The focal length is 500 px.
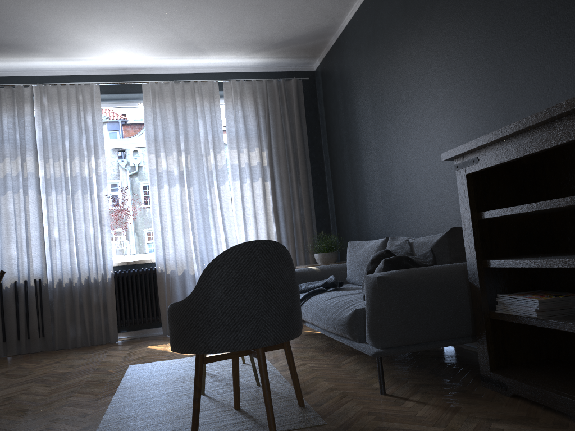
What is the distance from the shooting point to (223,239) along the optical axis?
18.1 feet

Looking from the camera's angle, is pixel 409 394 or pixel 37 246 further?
pixel 37 246

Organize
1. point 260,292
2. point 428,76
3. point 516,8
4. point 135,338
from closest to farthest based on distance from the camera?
point 260,292
point 516,8
point 428,76
point 135,338

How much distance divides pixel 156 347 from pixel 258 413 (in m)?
2.51

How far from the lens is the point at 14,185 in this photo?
5.13m

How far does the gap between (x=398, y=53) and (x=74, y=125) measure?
11.3 feet

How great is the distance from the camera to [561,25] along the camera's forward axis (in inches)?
90.9

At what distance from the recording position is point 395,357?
325 cm

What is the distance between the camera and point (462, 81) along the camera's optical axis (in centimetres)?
311

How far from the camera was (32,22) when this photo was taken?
4402mm

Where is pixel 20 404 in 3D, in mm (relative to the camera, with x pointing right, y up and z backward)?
(-1601, -1089, -2986)

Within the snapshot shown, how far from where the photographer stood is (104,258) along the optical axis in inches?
205

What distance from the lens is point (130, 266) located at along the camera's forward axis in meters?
5.47

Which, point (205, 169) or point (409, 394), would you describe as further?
point (205, 169)

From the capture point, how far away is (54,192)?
521 cm

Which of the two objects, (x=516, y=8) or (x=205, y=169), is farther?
(x=205, y=169)

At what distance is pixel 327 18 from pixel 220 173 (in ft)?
6.41

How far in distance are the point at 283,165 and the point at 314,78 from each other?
1238mm

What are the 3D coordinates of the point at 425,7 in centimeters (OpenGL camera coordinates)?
(96, 151, -347)

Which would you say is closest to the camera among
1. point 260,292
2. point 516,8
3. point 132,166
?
point 260,292

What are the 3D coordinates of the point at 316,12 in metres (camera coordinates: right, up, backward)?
(0.27, 2.01, -4.73)

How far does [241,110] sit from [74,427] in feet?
13.2

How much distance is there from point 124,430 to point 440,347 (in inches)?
61.9
